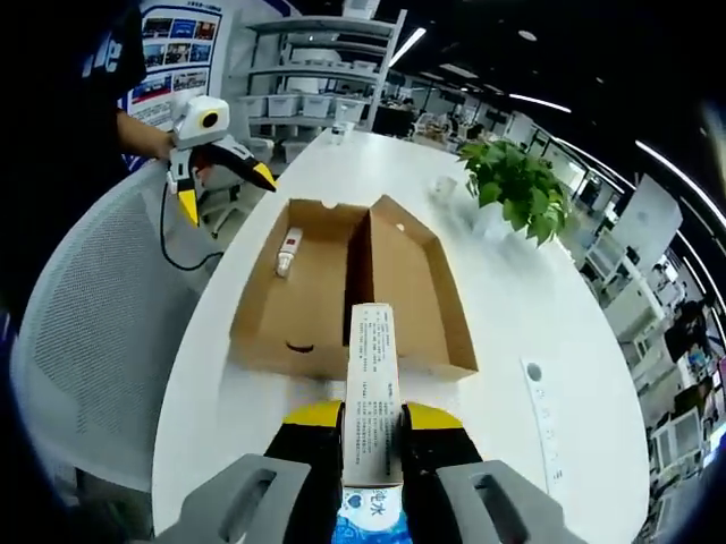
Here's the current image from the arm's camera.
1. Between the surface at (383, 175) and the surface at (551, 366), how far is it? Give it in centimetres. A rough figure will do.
~80 centimetres
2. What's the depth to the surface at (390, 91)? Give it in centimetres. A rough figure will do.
~418 centimetres
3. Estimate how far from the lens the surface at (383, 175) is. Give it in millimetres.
~812 millimetres
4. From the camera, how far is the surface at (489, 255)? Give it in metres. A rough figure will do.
~0.60 metres
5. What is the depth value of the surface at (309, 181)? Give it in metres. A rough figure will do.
~0.65 metres
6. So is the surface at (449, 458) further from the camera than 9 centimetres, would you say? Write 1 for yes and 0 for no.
0
